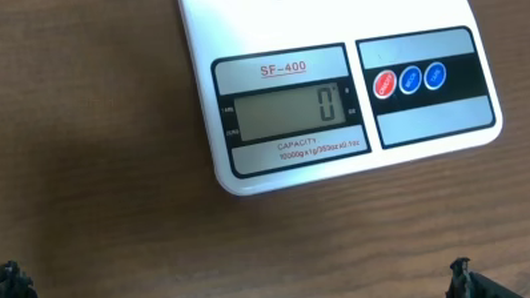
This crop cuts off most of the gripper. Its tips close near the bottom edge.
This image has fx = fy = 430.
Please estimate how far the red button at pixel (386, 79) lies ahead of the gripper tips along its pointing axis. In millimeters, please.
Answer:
135
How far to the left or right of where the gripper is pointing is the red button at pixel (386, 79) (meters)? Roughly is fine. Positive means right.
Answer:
0.07
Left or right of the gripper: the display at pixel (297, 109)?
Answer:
right
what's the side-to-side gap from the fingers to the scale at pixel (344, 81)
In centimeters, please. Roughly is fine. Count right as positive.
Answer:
5
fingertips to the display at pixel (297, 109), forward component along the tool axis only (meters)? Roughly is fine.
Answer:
0.12
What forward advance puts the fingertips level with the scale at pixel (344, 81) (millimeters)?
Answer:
130
